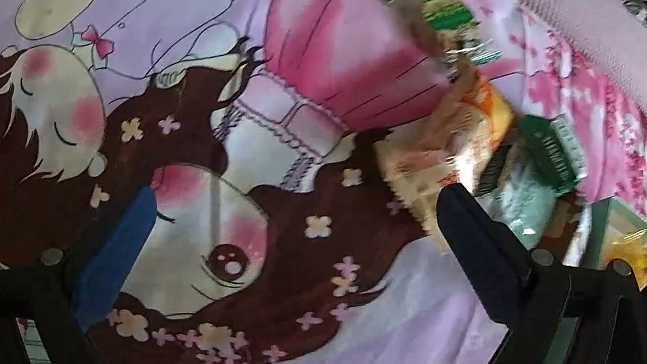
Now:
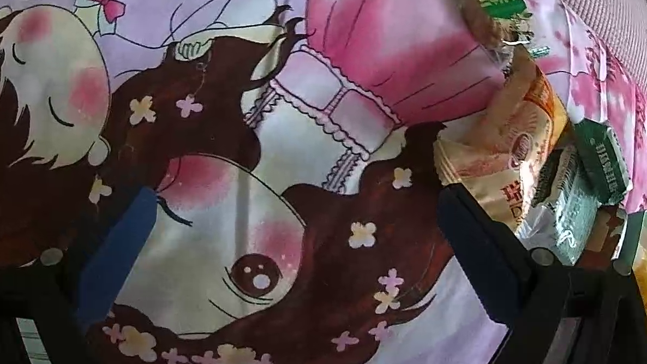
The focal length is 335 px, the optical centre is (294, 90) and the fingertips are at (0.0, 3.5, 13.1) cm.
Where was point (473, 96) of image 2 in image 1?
[420, 102]
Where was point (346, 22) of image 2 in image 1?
[299, 46]
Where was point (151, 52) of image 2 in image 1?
[136, 82]
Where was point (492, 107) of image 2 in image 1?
[436, 111]
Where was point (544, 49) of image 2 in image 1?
[495, 54]
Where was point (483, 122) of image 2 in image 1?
[426, 124]
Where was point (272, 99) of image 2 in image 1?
[236, 116]
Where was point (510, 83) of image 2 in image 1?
[454, 88]
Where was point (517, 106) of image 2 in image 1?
[454, 108]
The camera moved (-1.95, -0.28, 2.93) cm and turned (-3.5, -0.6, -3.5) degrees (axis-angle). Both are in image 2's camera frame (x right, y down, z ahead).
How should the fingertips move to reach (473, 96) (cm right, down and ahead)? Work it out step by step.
Match in image 1: (420, 102)
Lens distortion: too large to triangulate
Depth by eye: about 16.9 cm
Right of the camera: about 10.0 cm
Down from the camera: about 0.3 cm
Offset = (right, down, depth) - fingertips = (10.0, 0.3, 16.9) - (0.0, 3.5, 13.1) = (10.0, -3.2, 3.8) cm
Between the fingers? no
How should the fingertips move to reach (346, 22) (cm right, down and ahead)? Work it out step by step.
Match in image 1: (299, 46)
Lens distortion: small
With the camera's turn undone = (299, 46) rotated by (3.5, 0.6, 3.5) degrees = (306, 25)
Parallax in x = 306 - 346 = -40 px
Pixels from centre = 306 - 294 = 12 px
Depth = (focal length * move right - pixels from centre * move ahead) / parallax = (335 * (-1.95) - 12 * 2.93) / (-40) = (-653.25 - 35.16) / (-40) = -688.41 / (-40) = 17.2 cm
Right of the camera = (x - centre x) * depth / focal length = (346 - 294) * 17.2 / 335 = 2.7 cm
Down from the camera = (y - centre y) * depth / focal length = (22 - 90) * 17.2 / 335 = -3.5 cm
Offset = (right, down, depth) - fingertips = (2.7, -3.5, 17.2) - (0.0, 3.5, 13.1) = (2.7, -7.0, 4.1) cm
Between the fingers? no
